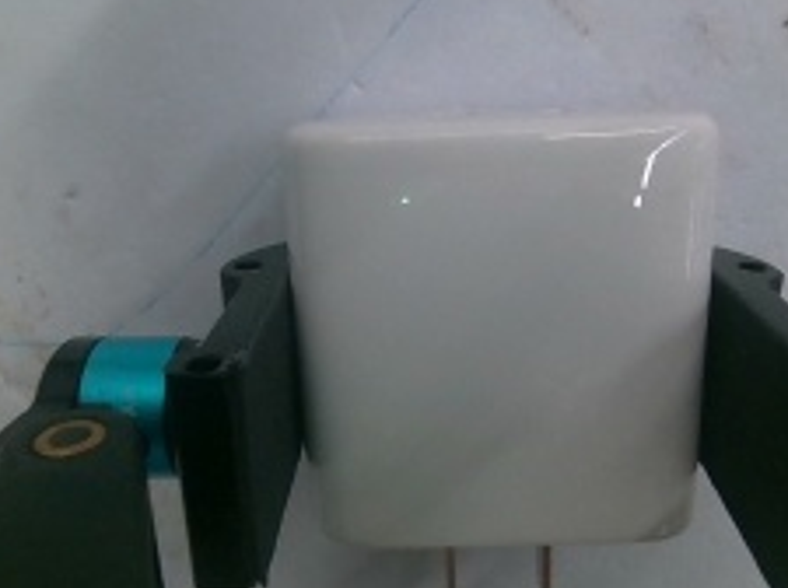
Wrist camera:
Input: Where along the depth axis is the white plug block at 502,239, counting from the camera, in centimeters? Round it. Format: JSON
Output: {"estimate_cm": 8}
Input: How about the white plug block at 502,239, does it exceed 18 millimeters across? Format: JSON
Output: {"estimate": true}
